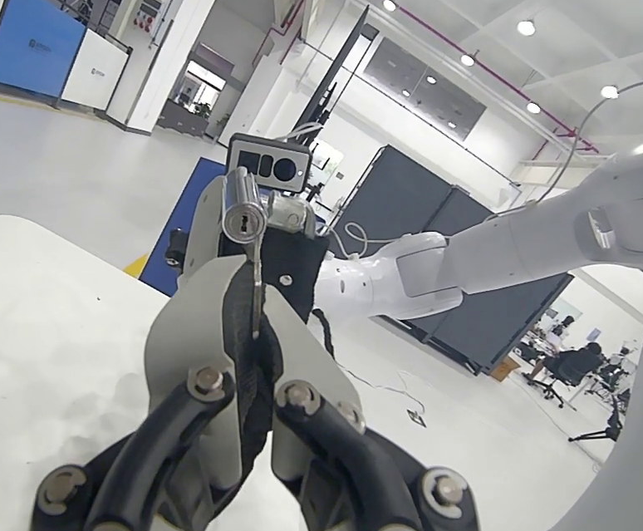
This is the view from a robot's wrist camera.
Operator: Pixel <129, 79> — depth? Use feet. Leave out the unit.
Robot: 17.4
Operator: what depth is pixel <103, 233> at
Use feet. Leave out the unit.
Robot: 7.6
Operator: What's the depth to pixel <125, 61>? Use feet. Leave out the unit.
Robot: 17.4
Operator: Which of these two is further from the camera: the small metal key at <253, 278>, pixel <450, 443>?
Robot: pixel <450, 443>
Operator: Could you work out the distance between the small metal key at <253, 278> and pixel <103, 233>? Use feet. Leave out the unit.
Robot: 8.4
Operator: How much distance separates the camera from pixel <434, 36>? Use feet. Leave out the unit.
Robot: 22.4
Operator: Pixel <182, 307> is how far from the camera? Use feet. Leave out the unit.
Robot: 0.3
